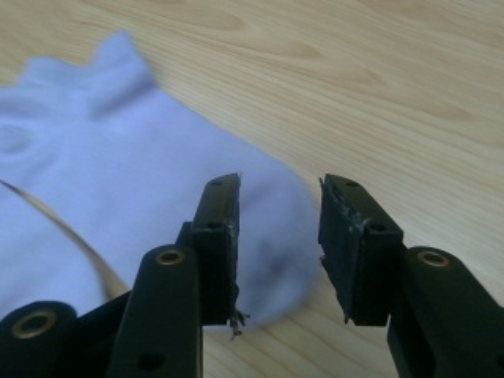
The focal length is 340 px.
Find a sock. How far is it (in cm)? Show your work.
Position in the image: (88, 139)
Opposite edges: (99, 251), (203, 118)
Size in pixels = sqrt((203 - 99)^2 + (251 - 118)^2) = 169 px
Real size ≈ 8.2 cm
Depth = focal length * real size / size in pixels = 340 * 8.2 / 169 = 16.5 cm
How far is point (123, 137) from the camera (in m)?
0.175
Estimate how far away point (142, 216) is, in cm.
15.9
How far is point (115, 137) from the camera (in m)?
0.175
